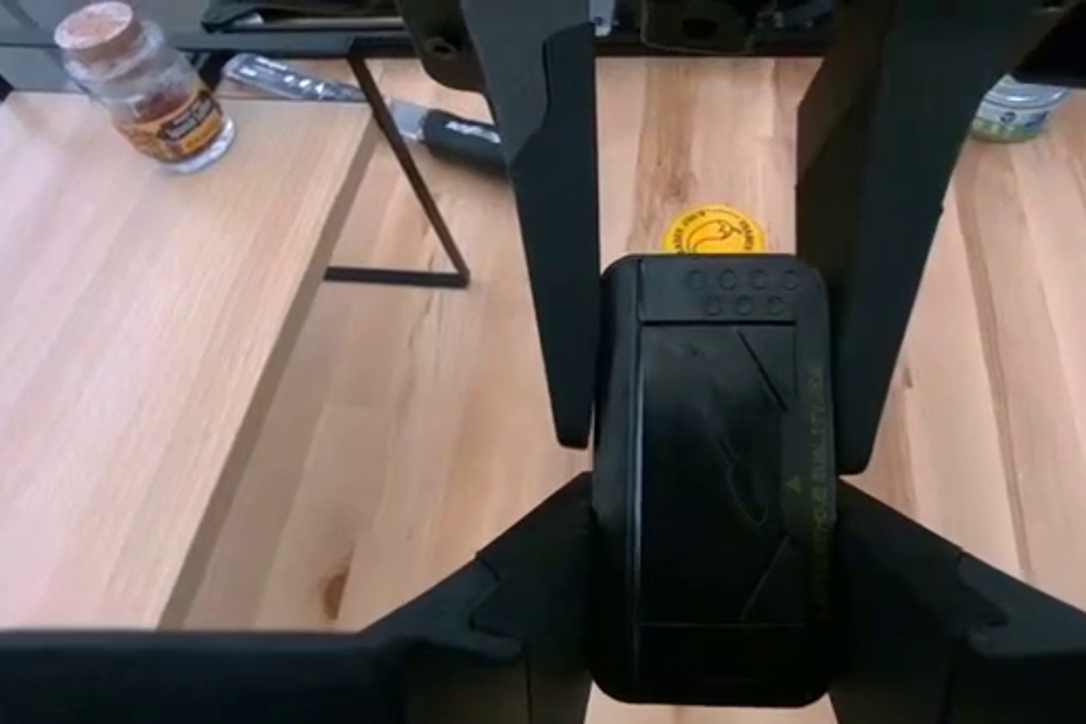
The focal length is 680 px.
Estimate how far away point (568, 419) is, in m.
0.09
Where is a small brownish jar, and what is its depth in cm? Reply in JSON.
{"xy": [139, 76], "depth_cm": 27.4}
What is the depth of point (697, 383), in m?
0.09
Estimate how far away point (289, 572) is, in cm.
37.1
